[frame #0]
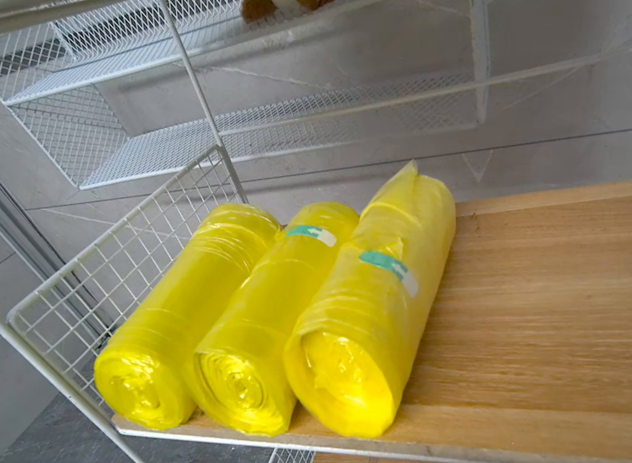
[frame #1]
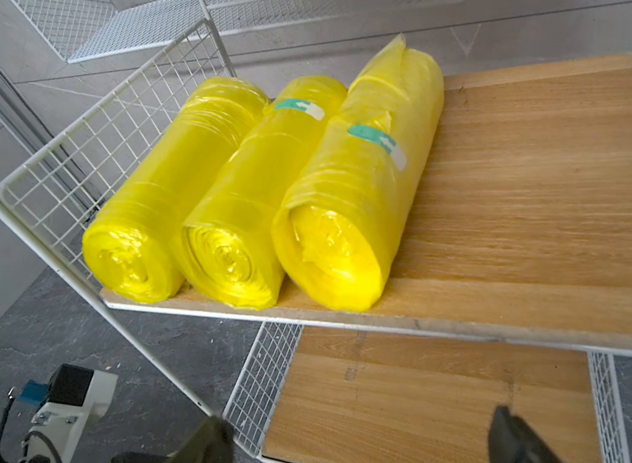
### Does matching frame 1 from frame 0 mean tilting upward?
No.

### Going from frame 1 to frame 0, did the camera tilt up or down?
Up.

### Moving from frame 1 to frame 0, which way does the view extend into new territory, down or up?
Up.

